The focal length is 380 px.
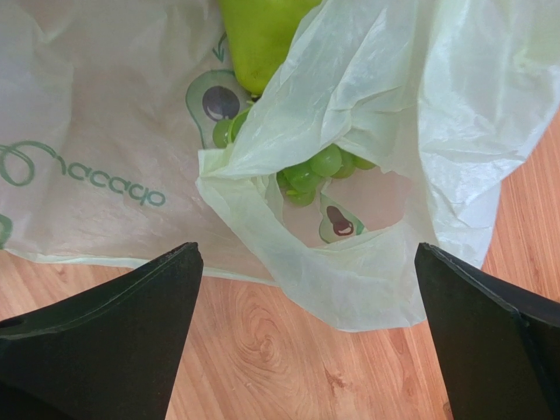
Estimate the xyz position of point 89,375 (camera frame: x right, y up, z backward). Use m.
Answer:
(-0.039, -0.034, -0.079)

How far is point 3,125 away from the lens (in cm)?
19.5

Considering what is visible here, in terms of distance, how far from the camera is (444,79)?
14.5cm

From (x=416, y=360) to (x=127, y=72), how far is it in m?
0.30

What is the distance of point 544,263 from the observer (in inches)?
14.25

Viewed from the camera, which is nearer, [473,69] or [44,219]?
[473,69]

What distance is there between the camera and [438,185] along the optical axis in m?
0.15

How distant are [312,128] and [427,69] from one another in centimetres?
5.0

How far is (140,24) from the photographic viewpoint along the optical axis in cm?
21.4

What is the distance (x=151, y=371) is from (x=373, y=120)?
0.13 metres

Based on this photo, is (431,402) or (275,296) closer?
(275,296)

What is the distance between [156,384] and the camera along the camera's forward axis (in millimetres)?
110

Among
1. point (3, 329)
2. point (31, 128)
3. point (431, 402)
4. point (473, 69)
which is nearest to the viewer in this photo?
point (3, 329)

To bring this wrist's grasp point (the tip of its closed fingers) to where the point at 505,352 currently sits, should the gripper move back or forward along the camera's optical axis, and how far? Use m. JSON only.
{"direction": "back", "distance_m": 0.070}

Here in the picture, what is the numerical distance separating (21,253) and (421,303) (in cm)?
20.1

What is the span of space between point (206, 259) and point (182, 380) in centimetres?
7.6

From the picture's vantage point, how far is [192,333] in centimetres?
23.6

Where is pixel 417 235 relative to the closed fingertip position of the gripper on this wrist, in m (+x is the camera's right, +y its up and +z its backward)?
(0.054, 0.004, -0.025)

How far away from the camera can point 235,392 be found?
249 millimetres

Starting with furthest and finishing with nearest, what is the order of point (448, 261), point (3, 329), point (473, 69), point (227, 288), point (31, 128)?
1. point (227, 288)
2. point (31, 128)
3. point (473, 69)
4. point (448, 261)
5. point (3, 329)

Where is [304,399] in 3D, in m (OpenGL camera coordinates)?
(0.018, -0.136, -0.269)

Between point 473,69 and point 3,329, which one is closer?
point 3,329

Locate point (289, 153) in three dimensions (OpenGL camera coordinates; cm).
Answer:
(0.4, 2.4, -15.9)

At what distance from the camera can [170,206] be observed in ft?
0.74

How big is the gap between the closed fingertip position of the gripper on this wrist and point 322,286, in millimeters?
21

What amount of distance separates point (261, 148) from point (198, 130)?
8.5 cm

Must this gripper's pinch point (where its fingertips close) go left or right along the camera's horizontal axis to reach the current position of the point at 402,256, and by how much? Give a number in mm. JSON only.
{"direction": "right", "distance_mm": 46}
